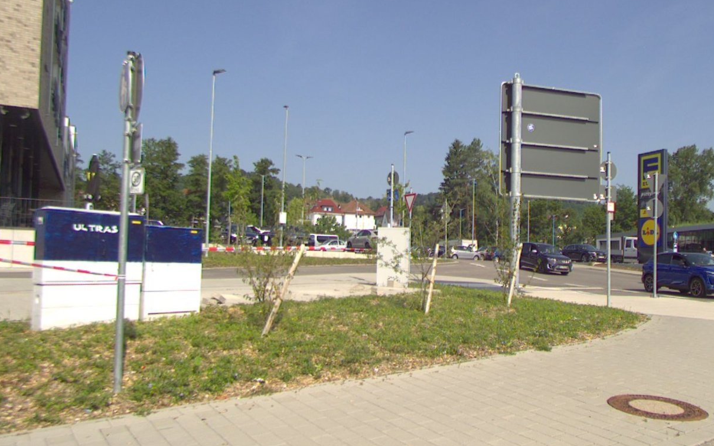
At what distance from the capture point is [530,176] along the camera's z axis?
15362 mm

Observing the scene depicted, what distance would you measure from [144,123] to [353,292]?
306 inches

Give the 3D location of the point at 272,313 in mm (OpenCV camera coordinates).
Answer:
(-1190, 1255, 8519)

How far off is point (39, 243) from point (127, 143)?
290cm

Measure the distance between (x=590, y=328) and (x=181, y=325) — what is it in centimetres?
564

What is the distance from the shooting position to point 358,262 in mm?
31333

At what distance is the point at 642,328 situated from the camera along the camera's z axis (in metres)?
8.67

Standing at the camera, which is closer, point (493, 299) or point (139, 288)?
point (139, 288)

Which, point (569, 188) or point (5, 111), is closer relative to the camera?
point (569, 188)

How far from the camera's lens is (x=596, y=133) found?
51.8ft

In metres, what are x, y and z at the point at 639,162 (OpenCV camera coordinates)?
(20.90, -4.32, 41.75)

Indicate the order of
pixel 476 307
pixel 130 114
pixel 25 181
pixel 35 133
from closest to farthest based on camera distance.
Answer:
1. pixel 130 114
2. pixel 476 307
3. pixel 35 133
4. pixel 25 181

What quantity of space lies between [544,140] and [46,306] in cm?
1250

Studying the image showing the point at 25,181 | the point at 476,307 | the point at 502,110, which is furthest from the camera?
the point at 25,181

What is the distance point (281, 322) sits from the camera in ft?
25.8

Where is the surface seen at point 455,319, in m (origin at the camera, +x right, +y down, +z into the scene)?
(1.49, 1.39, 8.71)

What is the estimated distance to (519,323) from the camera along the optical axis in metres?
8.46

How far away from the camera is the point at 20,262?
19.7ft

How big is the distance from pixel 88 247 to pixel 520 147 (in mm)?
10897

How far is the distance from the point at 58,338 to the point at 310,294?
5.52 metres

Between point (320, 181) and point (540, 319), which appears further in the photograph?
point (540, 319)

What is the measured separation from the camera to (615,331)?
8237mm

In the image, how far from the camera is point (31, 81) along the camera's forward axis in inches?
870
